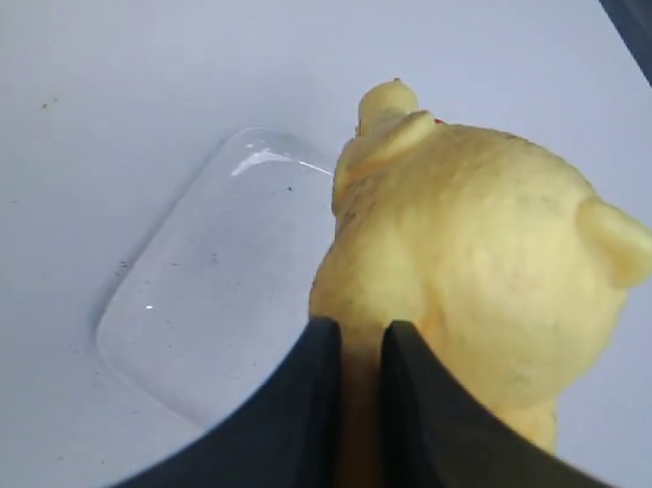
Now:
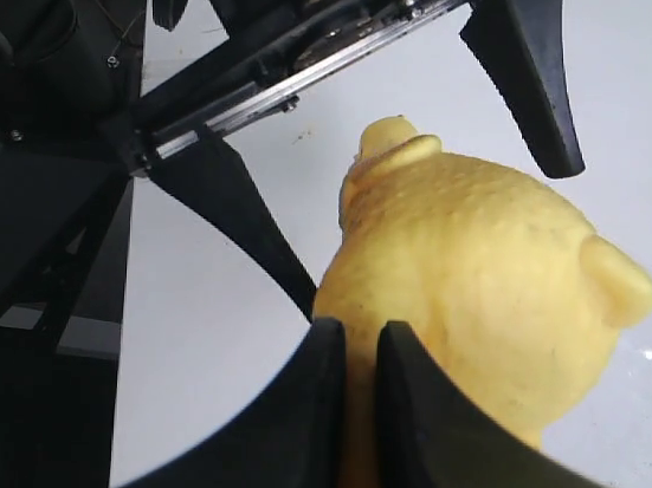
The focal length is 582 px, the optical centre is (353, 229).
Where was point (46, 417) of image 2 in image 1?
out of view
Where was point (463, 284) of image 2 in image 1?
moved
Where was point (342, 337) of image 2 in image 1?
on the gripper
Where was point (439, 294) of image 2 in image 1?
moved
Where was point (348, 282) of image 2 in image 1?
moved
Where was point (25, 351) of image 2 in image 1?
out of view
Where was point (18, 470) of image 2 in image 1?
out of view
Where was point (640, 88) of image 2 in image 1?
[389, 25]
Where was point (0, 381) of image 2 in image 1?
out of view
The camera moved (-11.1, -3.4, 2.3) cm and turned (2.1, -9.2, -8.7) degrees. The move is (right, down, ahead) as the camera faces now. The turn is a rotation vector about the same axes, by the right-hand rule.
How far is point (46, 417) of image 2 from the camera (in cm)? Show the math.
In image 1: out of view, so can't triangulate
Estimated depth ≈ 45.2 cm
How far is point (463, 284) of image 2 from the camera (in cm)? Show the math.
In image 1: it moved, so can't triangulate
Estimated depth ≈ 13.4 cm
